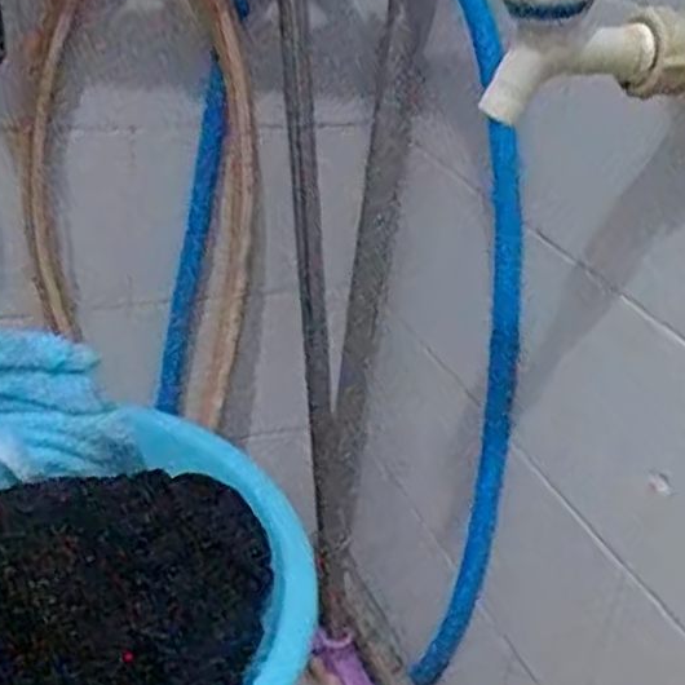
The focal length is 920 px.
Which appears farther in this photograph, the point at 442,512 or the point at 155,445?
the point at 442,512

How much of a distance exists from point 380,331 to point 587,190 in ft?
0.824

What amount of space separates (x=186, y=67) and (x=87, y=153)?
10.0cm

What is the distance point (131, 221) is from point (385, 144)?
0.226 meters

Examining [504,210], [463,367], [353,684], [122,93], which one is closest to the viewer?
[504,210]

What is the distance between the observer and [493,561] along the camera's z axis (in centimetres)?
68.9

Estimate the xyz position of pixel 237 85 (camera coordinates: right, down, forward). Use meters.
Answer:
(-0.076, -0.186, 0.666)

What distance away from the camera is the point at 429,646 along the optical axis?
2.550ft

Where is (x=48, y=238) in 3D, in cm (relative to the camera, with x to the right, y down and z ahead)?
(-22.4, -7.9, 70.7)

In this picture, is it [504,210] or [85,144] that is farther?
[85,144]

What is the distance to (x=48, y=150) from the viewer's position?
0.653 m

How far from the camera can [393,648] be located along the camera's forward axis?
0.804 m

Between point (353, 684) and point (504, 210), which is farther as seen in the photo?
point (353, 684)

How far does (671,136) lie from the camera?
0.454 m

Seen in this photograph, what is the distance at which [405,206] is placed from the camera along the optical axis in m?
0.688

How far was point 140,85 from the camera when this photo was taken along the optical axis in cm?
66.4

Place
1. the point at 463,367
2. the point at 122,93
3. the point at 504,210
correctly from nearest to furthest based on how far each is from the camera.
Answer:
1. the point at 504,210
2. the point at 122,93
3. the point at 463,367

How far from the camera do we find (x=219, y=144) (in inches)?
27.16

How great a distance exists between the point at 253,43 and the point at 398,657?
517 mm

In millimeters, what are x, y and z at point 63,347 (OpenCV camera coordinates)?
(-175, 3, 587)

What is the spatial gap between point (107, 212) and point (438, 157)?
0.271 metres

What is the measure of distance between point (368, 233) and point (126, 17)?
0.768ft

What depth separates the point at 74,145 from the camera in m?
0.662
